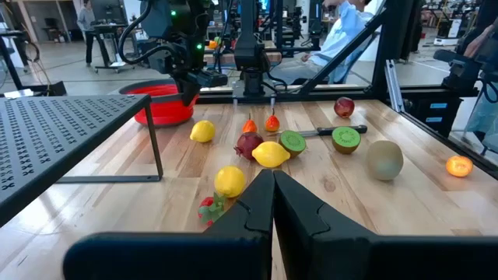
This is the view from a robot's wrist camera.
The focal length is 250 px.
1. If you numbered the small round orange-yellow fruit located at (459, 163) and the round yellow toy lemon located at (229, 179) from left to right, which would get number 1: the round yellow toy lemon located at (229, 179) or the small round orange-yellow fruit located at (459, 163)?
the round yellow toy lemon
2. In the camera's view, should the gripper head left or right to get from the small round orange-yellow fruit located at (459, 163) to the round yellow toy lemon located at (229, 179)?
left
